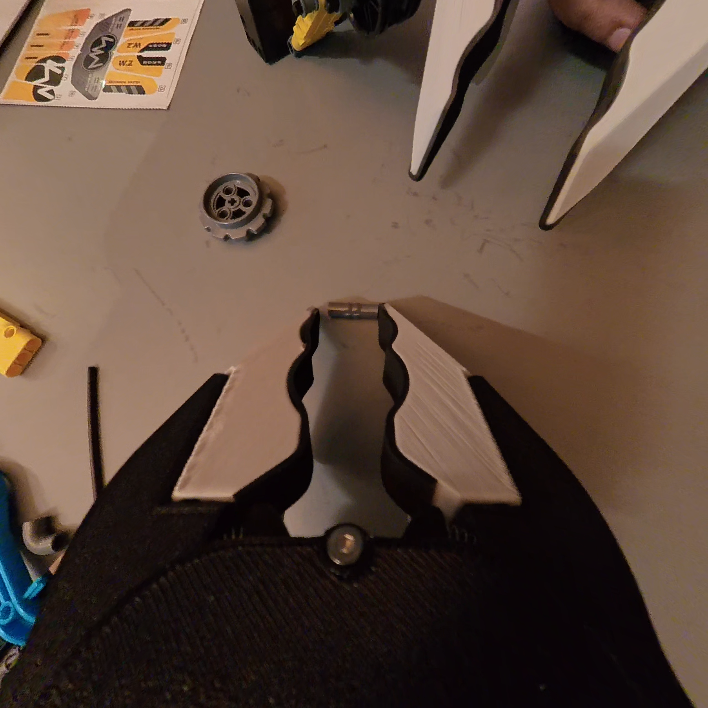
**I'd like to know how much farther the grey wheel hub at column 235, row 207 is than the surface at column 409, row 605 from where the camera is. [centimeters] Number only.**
11.4

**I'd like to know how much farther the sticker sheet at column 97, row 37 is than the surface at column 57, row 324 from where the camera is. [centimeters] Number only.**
4.3

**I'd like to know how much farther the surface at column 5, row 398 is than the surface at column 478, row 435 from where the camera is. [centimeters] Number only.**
8.6

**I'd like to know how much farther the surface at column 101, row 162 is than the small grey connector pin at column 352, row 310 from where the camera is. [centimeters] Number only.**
3.7

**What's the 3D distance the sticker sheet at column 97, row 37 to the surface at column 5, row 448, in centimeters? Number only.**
27.3

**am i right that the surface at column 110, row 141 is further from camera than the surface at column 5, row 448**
yes

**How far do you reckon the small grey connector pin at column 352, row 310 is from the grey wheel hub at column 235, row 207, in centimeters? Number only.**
8.2

